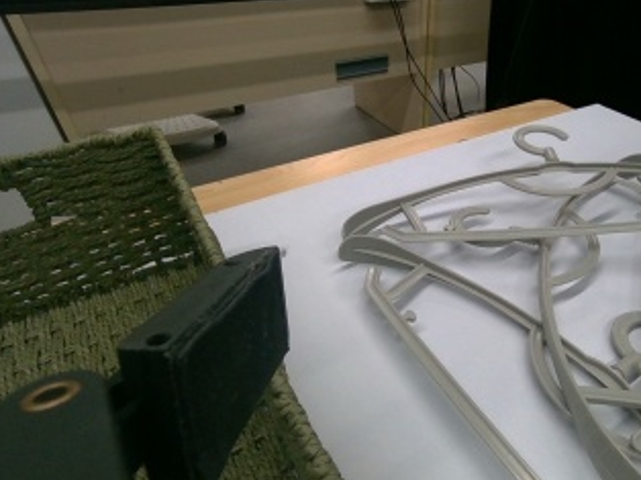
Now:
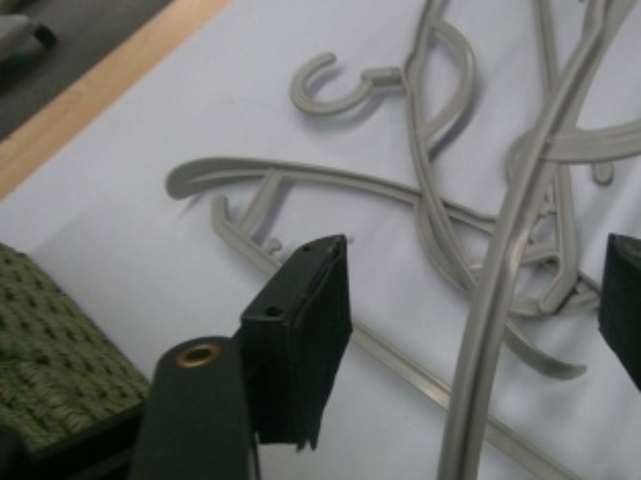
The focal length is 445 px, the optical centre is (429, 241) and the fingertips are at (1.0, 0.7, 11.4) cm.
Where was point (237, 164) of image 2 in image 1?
[396, 251]
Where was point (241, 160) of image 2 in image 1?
[401, 249]
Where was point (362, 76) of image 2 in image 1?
[509, 227]
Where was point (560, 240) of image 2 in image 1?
out of view
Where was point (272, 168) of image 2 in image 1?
[422, 264]
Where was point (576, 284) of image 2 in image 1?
out of view
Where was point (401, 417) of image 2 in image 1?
out of view
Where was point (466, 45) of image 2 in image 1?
[593, 234]
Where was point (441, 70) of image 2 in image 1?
[567, 248]
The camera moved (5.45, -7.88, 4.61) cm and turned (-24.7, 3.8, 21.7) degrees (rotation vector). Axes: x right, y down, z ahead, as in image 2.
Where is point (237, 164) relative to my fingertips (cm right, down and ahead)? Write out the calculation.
Match in image 1: (396, 251)
Lens distortion: small
Without the rotation = (396, 251) rotated by (24.7, -3.8, -21.7) degrees = (331, 72)
Shift in x = 331 - 237 = 94 px
Pixels from centre = 331 - 429 = -98 px
Depth = (focal length * move right - pixels from centre * move ahead) / shift = (445 * 5.45 - (-98) * 4.61) / 94 = (2425.25 - (-451.78)) / 94 = 2877.03 / 94 = 30.6 cm
Right of the camera = (x - centre x) * depth / focal length = (237 - 429) * 30.6 / 445 = -13.2 cm
Down from the camera = (y - centre y) * depth / focal length = (164 - 241) * 30.6 / 445 = -5.3 cm
Offset = (right, down, depth) - fingertips = (-13.2, -5.3, 30.6) - (1.0, 0.7, 11.4) = (-14.2, -6.0, 19.2) cm
Between the fingers? no
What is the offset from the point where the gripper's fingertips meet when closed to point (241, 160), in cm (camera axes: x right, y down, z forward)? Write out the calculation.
Match in image 1: (401, 249)
Lens distortion: small
Without the rotation = (401, 249) rotated by (24.7, -3.8, -21.7) degrees = (335, 68)
Shift in x = 335 - 241 = 94 px
Pixels from centre = 335 - 429 = -94 px
Depth = (focal length * move right - pixels from centre * move ahead) / shift = (445 * 5.45 - (-94) * 4.61) / 94 = (2425.25 - (-433.34)) / 94 = 2858.59 / 94 = 30.4 cm
Right of the camera = (x - centre x) * depth / focal length = (241 - 429) * 30.4 / 445 = -12.8 cm
Down from the camera = (y - centre y) * depth / focal length = (160 - 241) * 30.4 / 445 = -5.5 cm
Offset = (right, down, depth) - fingertips = (-12.8, -5.5, 30.4) - (1.0, 0.7, 11.4) = (-13.8, -6.2, 19.0) cm
Between the fingers? no
